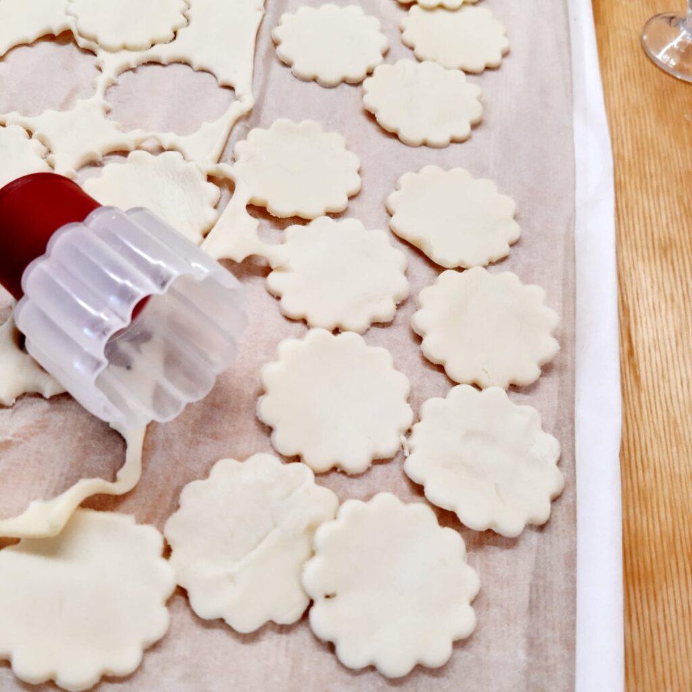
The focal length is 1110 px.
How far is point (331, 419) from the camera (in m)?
0.428
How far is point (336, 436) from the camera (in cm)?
42.5
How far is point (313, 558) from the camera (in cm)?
39.3
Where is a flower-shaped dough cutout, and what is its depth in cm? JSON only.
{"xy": [390, 585], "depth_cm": 39.1}
